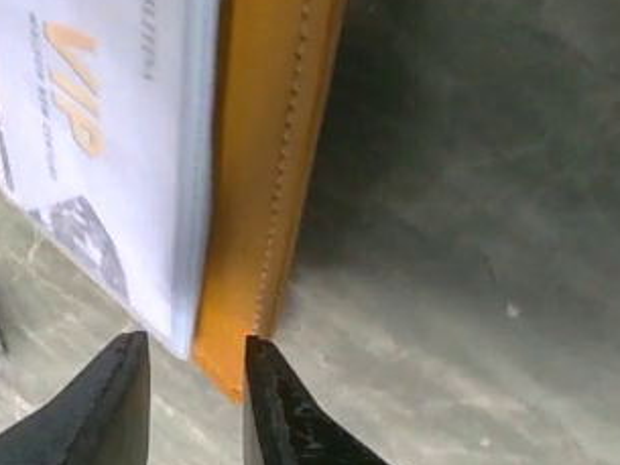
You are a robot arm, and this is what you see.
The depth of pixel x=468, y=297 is 13.6cm.
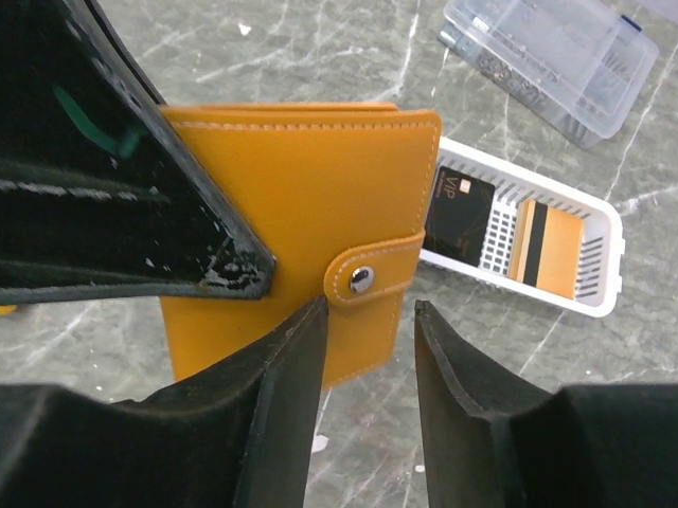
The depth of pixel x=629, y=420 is 3.0cm.
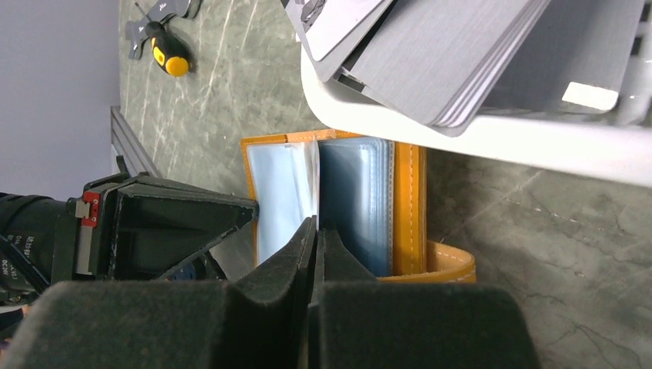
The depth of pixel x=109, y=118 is 56.1cm.
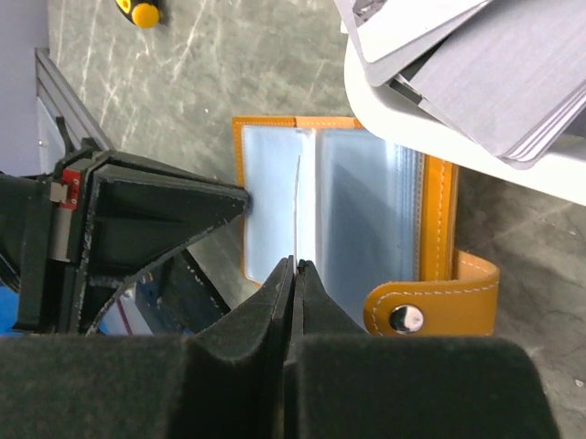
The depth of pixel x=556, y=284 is 12.9cm.
